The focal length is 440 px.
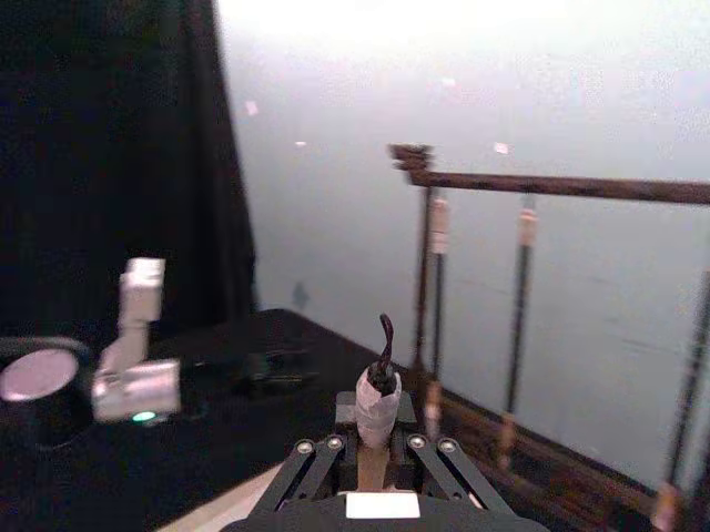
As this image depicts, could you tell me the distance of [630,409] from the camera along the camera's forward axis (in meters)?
0.47

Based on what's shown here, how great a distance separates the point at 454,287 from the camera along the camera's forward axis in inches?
24.68

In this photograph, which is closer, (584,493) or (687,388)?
(687,388)

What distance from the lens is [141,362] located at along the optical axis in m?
0.45

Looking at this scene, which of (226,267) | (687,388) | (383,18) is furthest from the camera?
(226,267)

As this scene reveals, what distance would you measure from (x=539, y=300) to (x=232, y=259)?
0.76 m

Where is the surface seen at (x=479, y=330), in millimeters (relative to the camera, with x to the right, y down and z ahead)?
(178, 90, 609)

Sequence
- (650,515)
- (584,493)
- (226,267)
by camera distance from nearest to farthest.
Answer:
(650,515) → (584,493) → (226,267)

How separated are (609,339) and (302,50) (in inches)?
26.24

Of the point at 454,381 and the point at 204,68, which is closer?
the point at 454,381

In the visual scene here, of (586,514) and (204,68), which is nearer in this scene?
(586,514)

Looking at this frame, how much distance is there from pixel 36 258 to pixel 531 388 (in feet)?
2.95

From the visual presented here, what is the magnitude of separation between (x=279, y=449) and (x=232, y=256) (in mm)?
616

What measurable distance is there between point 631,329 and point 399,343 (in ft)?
1.20

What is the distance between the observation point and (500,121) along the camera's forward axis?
0.52 meters

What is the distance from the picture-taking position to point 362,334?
0.83 meters

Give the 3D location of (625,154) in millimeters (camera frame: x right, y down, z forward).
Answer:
(268, -110, 425)

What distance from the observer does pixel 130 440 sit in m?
0.58

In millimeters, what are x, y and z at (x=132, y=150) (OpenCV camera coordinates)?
(-462, -245, 912)

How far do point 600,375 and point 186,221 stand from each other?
88.1cm

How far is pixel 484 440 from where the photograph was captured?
1.406 feet

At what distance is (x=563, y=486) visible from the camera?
377mm

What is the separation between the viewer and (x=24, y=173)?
2.610 ft
